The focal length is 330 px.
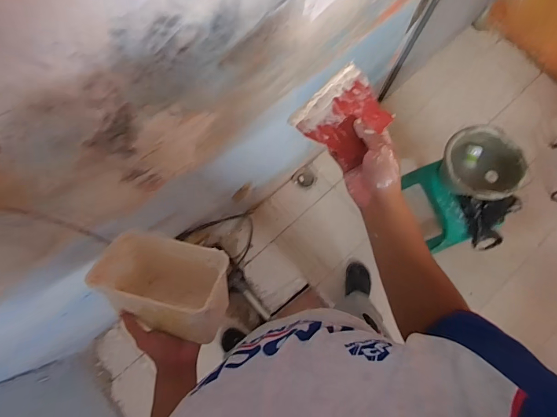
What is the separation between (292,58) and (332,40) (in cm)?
15.0

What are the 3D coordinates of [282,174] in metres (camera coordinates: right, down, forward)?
(0.019, -0.163, 1.565)

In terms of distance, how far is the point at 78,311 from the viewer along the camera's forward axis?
1365mm

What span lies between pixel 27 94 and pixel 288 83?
590 mm

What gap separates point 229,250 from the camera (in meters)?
1.610

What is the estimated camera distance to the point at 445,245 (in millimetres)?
1248

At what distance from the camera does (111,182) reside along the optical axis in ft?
2.142

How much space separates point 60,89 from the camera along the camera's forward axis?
39.9 cm

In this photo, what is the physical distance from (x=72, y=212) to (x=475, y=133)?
116.5 centimetres

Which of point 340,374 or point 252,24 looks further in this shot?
point 252,24

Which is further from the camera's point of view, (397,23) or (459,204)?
(459,204)

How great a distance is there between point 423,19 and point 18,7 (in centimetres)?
128.8

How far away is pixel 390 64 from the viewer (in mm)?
1335

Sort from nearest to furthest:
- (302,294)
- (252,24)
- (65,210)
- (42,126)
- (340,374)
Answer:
(340,374) → (42,126) → (252,24) → (65,210) → (302,294)

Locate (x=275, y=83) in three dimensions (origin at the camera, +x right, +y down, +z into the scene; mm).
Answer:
(-7, -305, 789)

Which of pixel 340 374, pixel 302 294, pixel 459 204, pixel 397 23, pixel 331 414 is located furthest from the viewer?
pixel 302 294

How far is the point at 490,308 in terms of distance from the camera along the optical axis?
1541mm

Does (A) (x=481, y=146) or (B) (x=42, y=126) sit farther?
(A) (x=481, y=146)

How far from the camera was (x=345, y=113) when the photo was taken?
0.467 meters

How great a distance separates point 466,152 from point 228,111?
2.758 feet

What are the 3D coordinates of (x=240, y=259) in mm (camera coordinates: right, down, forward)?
(-189, 248, 1630)

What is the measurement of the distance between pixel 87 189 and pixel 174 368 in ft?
1.184

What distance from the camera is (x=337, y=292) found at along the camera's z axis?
1586mm
